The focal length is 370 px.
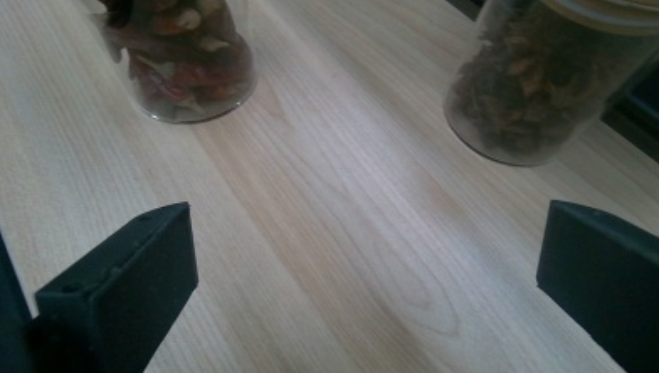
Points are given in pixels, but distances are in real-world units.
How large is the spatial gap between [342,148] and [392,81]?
0.05 meters

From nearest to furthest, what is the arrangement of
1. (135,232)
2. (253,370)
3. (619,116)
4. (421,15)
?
1. (135,232)
2. (253,370)
3. (619,116)
4. (421,15)

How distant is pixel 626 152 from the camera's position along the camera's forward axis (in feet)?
0.58

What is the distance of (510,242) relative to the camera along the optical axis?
0.15 metres

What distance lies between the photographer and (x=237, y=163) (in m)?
0.16

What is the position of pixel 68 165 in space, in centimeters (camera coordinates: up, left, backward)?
(0.9, 11.3, -15.7)

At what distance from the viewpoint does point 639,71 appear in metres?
0.12

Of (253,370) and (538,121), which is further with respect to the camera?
(538,121)

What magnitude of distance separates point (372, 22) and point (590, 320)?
7.35 inches

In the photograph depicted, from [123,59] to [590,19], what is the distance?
164 millimetres

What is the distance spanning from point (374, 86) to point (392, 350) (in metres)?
0.12

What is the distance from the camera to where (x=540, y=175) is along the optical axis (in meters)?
0.17

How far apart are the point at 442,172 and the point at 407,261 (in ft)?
0.15

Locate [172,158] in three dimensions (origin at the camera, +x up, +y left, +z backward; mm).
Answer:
(12, 69, -161)

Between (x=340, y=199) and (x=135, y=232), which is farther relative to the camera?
(x=340, y=199)

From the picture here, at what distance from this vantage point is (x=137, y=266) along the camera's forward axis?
0.207ft

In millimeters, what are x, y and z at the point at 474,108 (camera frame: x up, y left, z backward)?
(34, -64, -159)

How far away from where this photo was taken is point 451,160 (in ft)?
0.55

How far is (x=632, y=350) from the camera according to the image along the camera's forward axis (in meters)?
0.07

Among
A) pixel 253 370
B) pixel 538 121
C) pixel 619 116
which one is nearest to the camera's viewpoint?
pixel 253 370

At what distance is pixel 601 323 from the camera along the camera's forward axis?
71 mm

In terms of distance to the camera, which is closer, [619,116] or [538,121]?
[538,121]

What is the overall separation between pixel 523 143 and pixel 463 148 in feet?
0.09
